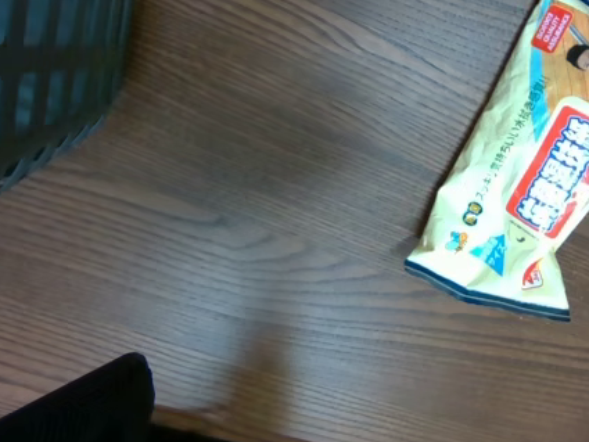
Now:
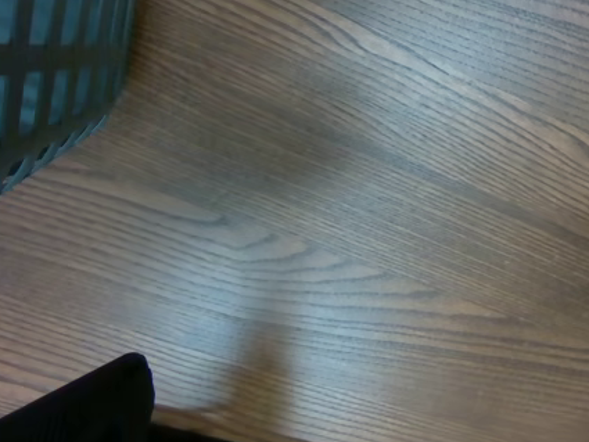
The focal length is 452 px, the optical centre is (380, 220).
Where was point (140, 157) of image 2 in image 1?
[138, 157]
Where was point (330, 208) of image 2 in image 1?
[328, 208]
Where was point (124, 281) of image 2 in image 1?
[122, 282]
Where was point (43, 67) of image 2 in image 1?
[38, 67]
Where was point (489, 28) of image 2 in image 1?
[487, 27]
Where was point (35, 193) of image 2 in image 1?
[33, 194]
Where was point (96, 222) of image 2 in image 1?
[94, 223]
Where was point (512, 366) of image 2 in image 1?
[511, 365]
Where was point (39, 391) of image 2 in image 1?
[38, 392]
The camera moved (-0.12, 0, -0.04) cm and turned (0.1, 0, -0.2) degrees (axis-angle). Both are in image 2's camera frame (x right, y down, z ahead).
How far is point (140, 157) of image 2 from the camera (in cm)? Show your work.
Match in image 1: (138, 157)
Lens distortion: small
With the camera's turn undone = (138, 157) rotated by (-0.1, 0, 0.2) degrees = (138, 157)
Parallax in x = 138 − 140 = -2 px, too small to triangulate
Estimated depth ≈ 31.1 cm
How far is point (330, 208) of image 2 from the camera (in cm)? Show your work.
Match in image 1: (328, 208)
Lens distortion: small
With the camera's turn undone = (328, 208) rotated by (-0.1, 0, 0.2) degrees = (328, 209)
Parallax in x = 328 − 330 = -2 px, too small to triangulate
Estimated depth ≈ 34.1 cm
